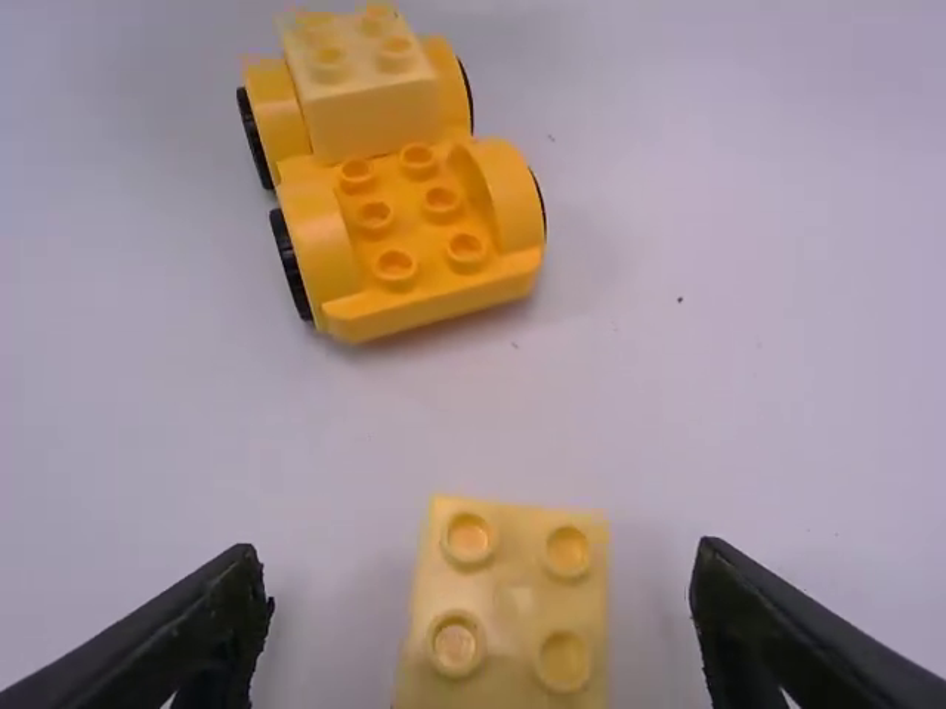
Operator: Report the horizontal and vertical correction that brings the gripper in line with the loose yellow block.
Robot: Needs 0.5 cm to the right and 0.1 cm down to point at the loose yellow block.
